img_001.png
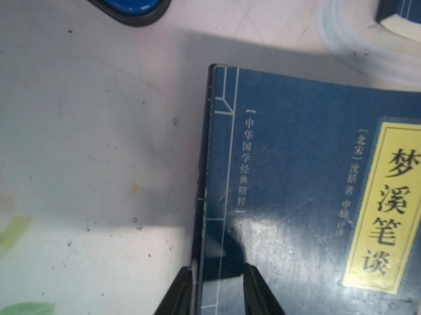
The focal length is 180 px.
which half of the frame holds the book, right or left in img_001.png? Right.
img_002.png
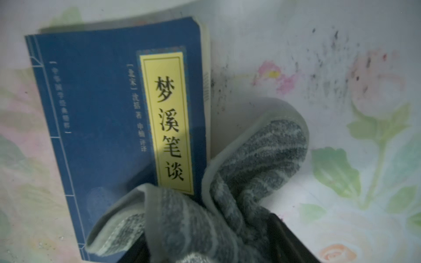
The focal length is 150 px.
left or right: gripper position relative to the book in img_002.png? Right.
